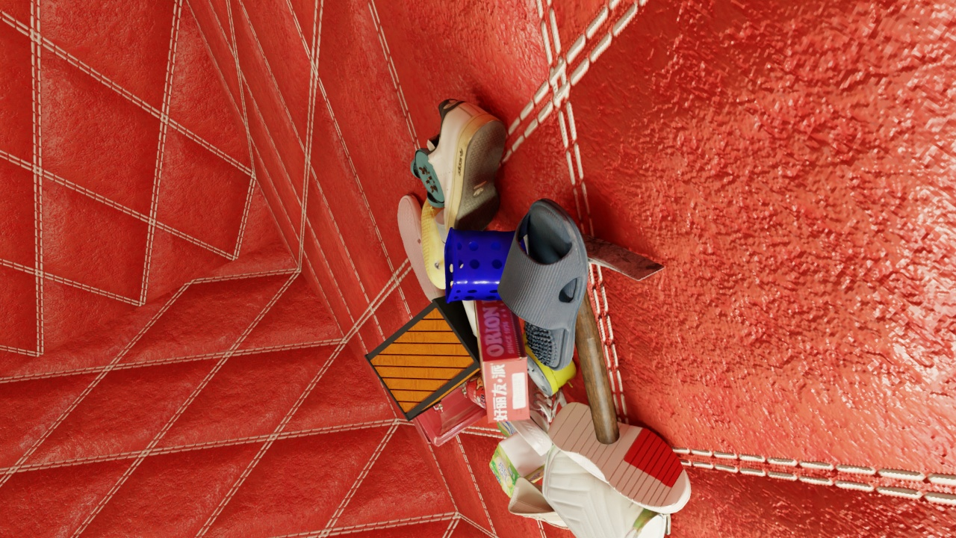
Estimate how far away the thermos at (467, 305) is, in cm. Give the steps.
Edge pixels: (435, 213), (477, 335)
Real size parallel to the image plane ≈ 20.6 cm
Apparent size = √((477 - 435)² + (335 - 213)²) = 129 px
Focal length ≈ 690 px
Distance from the camera = focal length · real size / apparent size = 690 · 20.6 / 129 = 110.2 cm
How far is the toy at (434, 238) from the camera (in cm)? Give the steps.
Edge pixels: (432, 206), (434, 286)
Real size parallel to the image plane ≈ 13.5 cm
Apparent size = √((434 - 432)² + (286 - 206)²) = 80 px
Distance from the camera = focal length · real size / apparent size = 690 · 13.5 / 80 = 116.4 cm
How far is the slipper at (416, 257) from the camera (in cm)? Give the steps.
Edge pixels: (403, 196), (432, 300)
Real size parallel to the image plane ≈ 20.4 cm
Apparent size = √((432 - 403)² + (300 - 196)²) = 108 px
Distance from the camera = focal length · real size / apparent size = 690 · 20.4 / 108 = 130.3 cm
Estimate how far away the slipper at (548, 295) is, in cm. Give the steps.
Edge pixels: (563, 209), (534, 355)
Real size parallel to the image plane ≈ 17.4 cm
Apparent size = √((563 - 534)² + (355 - 209)²) = 149 px
Distance from the camera = focal length · real size / apparent size = 690 · 17.4 / 149 = 80.6 cm
